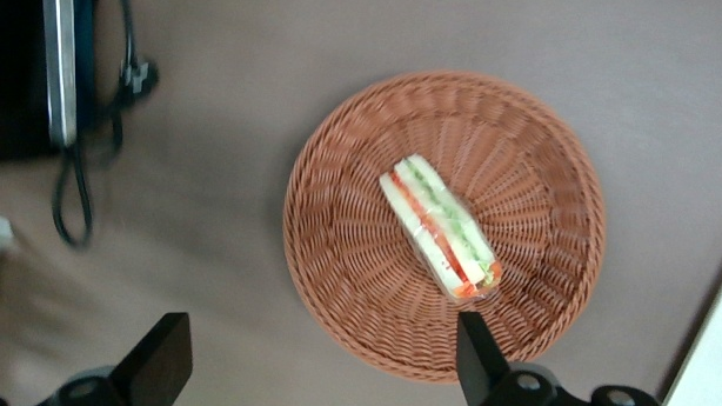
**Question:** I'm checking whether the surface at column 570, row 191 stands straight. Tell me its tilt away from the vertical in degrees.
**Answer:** 29°

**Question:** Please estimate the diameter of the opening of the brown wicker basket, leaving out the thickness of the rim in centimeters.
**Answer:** 27.5 cm

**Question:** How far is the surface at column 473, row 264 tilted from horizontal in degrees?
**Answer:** 24°

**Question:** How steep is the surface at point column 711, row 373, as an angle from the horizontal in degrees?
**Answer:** 0°

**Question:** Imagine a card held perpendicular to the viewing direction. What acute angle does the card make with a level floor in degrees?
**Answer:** 15°

